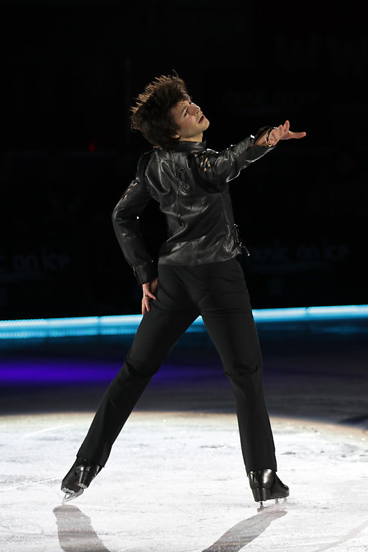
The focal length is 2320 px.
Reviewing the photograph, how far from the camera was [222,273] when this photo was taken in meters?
9.99

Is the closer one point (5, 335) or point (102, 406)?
point (102, 406)

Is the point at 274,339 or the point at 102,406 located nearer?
the point at 102,406

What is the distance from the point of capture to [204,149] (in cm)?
1022

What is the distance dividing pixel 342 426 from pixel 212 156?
16.5ft

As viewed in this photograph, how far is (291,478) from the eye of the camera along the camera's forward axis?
1123 centimetres

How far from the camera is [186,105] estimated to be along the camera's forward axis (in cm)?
1004

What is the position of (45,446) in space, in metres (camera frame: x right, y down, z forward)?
(-0.78, 0.96, 13.06)

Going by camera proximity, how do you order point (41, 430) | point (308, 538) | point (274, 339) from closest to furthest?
1. point (308, 538)
2. point (41, 430)
3. point (274, 339)

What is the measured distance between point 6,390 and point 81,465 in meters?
7.54

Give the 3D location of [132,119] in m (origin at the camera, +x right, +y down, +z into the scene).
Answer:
(-0.23, -0.69, 10.24)

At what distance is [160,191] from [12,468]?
233cm

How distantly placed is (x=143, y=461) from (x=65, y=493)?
1.76 m

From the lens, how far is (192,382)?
18412mm

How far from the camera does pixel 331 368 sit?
20101 millimetres

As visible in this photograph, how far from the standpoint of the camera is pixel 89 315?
29386 mm

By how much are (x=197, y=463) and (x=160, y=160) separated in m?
2.46

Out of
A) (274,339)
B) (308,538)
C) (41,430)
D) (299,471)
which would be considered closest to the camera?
(308,538)

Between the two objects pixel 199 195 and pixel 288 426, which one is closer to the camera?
pixel 199 195

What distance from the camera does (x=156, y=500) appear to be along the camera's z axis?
10.4 m

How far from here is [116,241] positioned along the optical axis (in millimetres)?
28757

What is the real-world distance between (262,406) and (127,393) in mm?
671

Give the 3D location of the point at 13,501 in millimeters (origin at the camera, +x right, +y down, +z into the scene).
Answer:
(-759, 1005, 10339)
